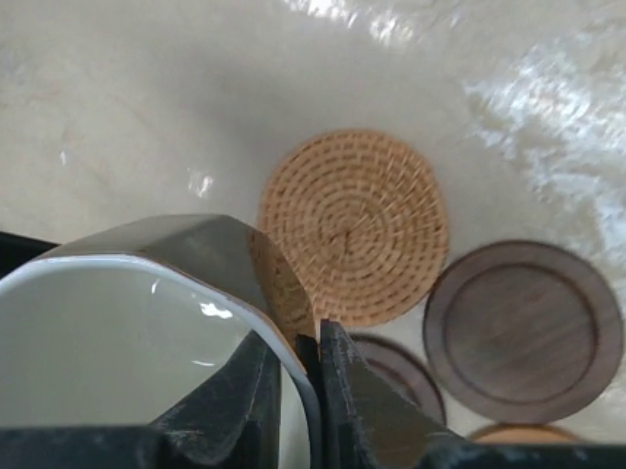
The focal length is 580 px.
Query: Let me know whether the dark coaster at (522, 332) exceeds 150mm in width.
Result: Nope.
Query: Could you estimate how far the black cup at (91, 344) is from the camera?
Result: 151mm.
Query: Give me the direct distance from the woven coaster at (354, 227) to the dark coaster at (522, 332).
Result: 94mm.
